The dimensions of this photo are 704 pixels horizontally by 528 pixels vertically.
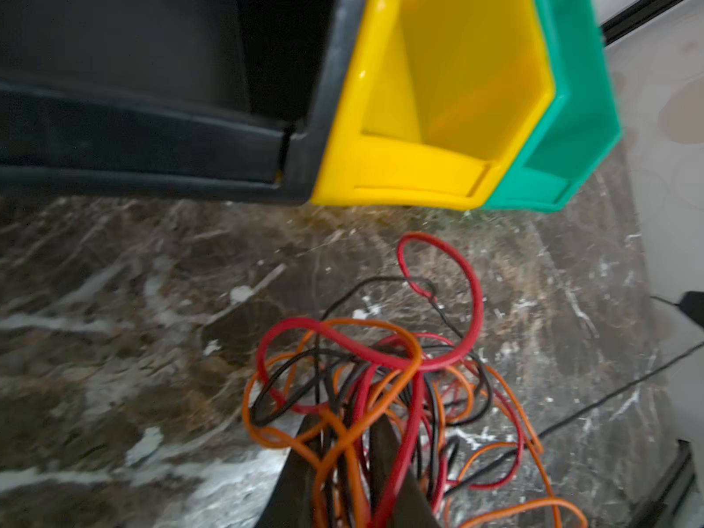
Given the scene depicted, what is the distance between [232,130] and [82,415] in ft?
0.324

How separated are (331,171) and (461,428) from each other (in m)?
0.176

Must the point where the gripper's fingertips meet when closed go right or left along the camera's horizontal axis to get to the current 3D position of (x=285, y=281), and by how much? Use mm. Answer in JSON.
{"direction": "left", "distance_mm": 28}

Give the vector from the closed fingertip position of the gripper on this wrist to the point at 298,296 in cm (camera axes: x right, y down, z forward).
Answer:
(-2.3, -3.6, 4.8)

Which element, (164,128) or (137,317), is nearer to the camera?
(164,128)

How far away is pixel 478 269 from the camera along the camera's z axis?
0.758 ft

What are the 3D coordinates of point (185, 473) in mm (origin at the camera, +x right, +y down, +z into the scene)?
(-61, 72, 107)

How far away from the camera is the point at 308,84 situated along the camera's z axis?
9.8 cm

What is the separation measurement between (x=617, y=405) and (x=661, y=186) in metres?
0.431

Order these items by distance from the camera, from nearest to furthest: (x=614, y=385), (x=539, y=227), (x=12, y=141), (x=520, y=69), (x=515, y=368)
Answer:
(x=12, y=141)
(x=520, y=69)
(x=515, y=368)
(x=539, y=227)
(x=614, y=385)

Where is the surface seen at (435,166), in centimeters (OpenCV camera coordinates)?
(4.2, -4.6, 14.9)

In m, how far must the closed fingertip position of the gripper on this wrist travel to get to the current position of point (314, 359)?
0.037

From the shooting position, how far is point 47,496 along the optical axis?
86 mm

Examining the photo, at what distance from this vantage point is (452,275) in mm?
212

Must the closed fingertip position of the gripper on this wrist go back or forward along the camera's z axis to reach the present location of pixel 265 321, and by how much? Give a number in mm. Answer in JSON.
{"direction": "forward", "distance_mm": 37}

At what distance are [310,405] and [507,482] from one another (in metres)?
0.176

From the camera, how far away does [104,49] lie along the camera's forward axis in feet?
0.353

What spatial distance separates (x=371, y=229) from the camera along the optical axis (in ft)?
0.573

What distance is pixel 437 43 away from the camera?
196mm

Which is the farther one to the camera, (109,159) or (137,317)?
(137,317)

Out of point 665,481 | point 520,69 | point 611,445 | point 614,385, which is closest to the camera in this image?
point 520,69

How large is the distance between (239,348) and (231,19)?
143 mm

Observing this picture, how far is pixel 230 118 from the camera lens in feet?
0.293

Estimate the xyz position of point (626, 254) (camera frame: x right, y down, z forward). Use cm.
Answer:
(41.3, -1.4, 45.8)

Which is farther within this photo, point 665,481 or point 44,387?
point 665,481

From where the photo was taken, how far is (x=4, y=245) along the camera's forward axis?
8.8 cm

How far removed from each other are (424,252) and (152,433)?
0.165 meters
